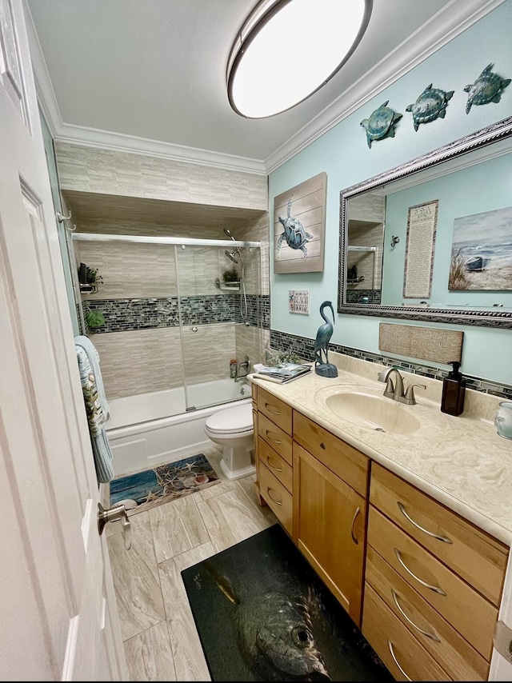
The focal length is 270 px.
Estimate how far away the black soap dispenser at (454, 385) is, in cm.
113.7
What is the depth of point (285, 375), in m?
1.66
